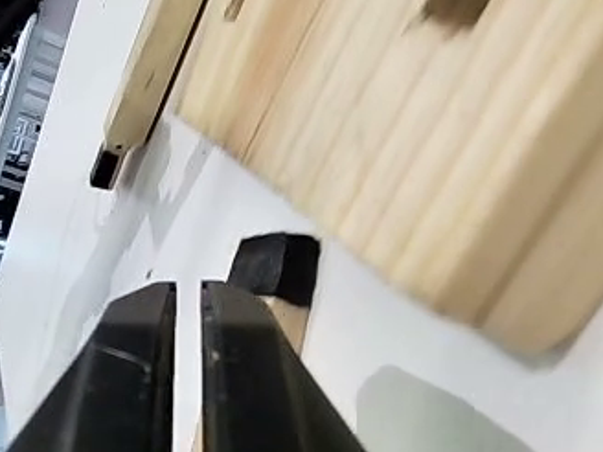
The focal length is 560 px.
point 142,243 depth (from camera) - 24 centimeters
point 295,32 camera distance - 14 centimeters
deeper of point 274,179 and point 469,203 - point 274,179
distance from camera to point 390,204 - 9 centimeters
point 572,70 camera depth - 7 centimeters
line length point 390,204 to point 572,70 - 3 centimeters
